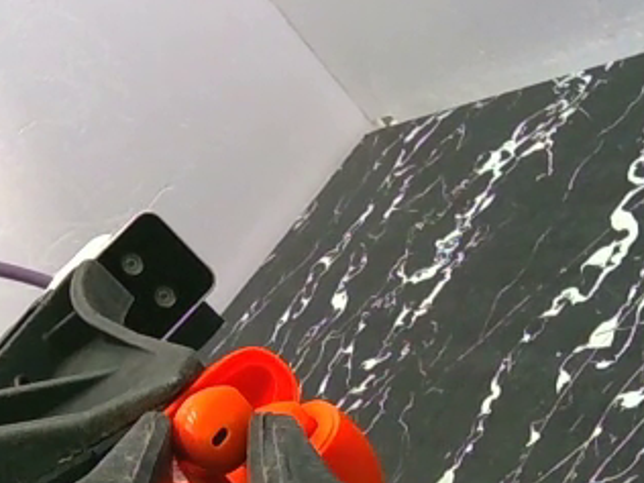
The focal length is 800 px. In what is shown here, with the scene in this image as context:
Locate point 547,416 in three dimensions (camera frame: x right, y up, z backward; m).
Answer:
(0.104, -0.082, -0.375)

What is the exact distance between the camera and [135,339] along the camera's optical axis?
201 mm

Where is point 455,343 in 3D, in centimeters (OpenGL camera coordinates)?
(7.6, -6.0, -46.7)

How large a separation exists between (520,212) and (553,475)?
8.78 inches

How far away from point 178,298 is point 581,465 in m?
0.184

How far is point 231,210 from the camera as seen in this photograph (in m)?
0.793

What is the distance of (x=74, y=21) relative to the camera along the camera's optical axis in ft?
2.373

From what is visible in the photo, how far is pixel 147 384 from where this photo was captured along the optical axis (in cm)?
17.0

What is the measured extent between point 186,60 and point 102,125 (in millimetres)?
109

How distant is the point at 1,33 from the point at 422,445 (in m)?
0.511

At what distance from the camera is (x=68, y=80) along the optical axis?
0.716 metres

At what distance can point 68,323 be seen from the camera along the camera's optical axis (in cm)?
23.4

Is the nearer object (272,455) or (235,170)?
(272,455)

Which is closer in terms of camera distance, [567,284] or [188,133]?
[567,284]

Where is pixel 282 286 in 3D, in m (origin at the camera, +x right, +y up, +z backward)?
(-0.035, -0.040, -0.702)

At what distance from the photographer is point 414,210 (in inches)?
25.07

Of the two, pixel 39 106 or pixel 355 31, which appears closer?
pixel 39 106

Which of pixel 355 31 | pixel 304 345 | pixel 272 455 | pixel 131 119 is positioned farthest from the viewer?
pixel 355 31

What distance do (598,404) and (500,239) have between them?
178 mm

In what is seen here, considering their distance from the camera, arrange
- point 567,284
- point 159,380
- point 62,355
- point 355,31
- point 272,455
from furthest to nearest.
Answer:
point 355,31 → point 567,284 → point 62,355 → point 159,380 → point 272,455

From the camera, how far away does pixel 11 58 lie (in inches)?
27.17

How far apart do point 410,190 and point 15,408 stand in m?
0.505

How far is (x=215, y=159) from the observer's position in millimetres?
788
